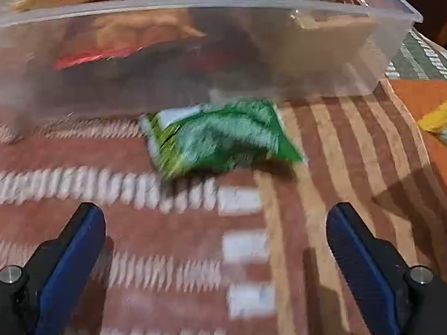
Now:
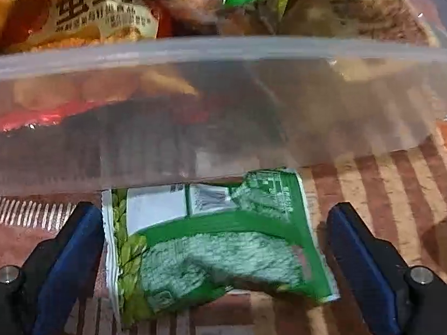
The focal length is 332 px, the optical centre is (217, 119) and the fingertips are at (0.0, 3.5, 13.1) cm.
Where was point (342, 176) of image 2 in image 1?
[313, 106]
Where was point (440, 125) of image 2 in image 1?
[390, 80]
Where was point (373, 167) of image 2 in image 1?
[336, 103]
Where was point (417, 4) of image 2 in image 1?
out of view
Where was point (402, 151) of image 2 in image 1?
[359, 96]
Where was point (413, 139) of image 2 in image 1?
[368, 88]
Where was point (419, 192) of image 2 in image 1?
[373, 119]
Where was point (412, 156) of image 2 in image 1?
[368, 99]
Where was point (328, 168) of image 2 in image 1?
[302, 101]
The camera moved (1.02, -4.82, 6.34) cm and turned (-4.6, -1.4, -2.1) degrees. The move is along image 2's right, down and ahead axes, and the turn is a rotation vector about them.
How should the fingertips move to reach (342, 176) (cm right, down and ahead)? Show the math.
In image 1: (313, 106)
Lens distortion: small
Without the rotation = (313, 106) rotated by (4.6, 1.4, 2.1) degrees = (323, 83)
Shift in y = 83 − 176 = -93 px
Pixels from centre = 83 − 119 = -36 px
Depth = (focal length × move down − pixels from centre × move ahead) ÷ shift = (332 × (-4.82) − (-36) × 6.34) ÷ (-93) = (-1600.24 − (-228.24)) ÷ (-93) = -1372 ÷ (-93) = 14.8 cm
Right of the camera ≈ 5.9 cm
Down from the camera ≈ 2.7 cm
From the fingertips = (right, down, depth) − fingertips = (5.9, 2.7, 14.8) − (0.0, 3.5, 13.1) = (5.9, -0.8, 1.7) cm
Would closing now pinch that exact spot? no
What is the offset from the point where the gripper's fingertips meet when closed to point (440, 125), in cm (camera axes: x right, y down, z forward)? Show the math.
In image 1: (390, 80)
Lens distortion: too large to triangulate
Depth ≈ 17.2 cm
Right of the camera ≈ 13.8 cm
Down from the camera ≈ 0.4 cm
From the fingertips = (right, down, depth) − fingertips = (13.8, 0.4, 17.2) − (0.0, 3.5, 13.1) = (13.8, -3.1, 4.1) cm
Would closing now pinch that exact spot? no
